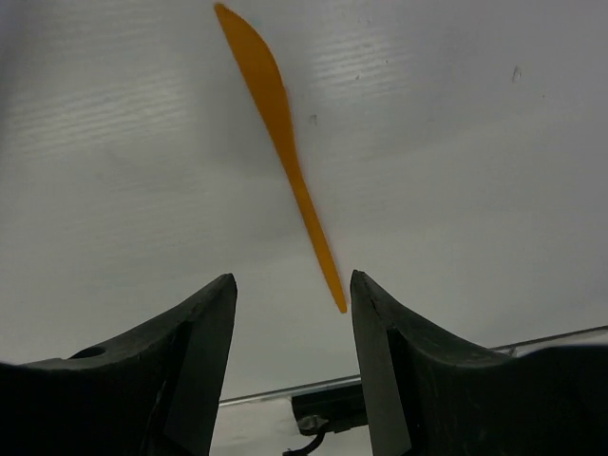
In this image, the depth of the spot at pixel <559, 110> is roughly 0.183 m.
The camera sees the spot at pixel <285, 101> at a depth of 0.161 m.
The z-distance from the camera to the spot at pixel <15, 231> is 0.184 m.
